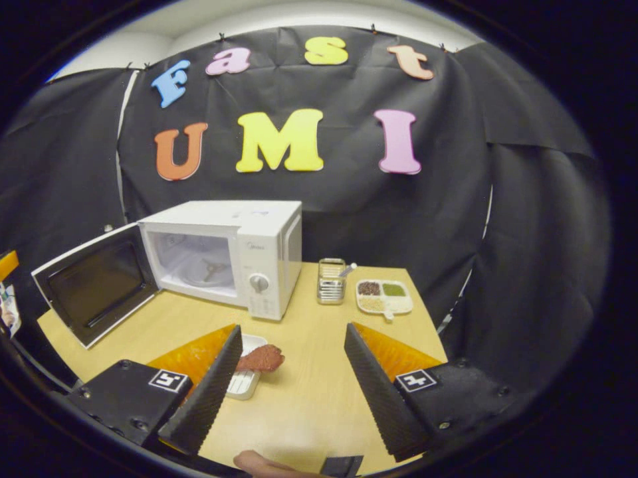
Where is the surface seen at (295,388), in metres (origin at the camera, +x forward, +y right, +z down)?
(0.294, -0.029, 0.303)

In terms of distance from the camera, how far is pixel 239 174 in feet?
2.619

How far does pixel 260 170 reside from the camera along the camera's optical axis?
78.9cm

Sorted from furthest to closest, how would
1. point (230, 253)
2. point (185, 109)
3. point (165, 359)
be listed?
point (185, 109)
point (230, 253)
point (165, 359)

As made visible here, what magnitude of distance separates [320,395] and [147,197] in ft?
3.484

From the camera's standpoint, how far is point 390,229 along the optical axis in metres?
0.811

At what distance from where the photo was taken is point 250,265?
42.0 cm

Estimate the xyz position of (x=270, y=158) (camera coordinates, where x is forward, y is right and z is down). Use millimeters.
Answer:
(770, -180, -363)

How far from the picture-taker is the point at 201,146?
0.725 metres

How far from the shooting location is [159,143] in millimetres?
662

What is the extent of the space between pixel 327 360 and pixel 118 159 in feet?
4.202

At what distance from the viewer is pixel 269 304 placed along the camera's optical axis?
45.2 cm

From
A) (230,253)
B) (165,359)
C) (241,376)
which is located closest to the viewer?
(165,359)

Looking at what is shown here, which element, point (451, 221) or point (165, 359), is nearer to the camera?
point (165, 359)

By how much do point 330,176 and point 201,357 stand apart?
77.3 centimetres

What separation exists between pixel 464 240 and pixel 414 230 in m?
0.262

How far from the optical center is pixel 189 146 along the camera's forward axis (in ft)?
2.331

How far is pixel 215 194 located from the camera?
816 mm

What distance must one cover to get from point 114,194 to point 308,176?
0.972 metres

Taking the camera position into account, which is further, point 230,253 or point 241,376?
point 230,253

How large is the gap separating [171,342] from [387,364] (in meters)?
0.490

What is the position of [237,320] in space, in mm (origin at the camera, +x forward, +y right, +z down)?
(469, -197, 233)
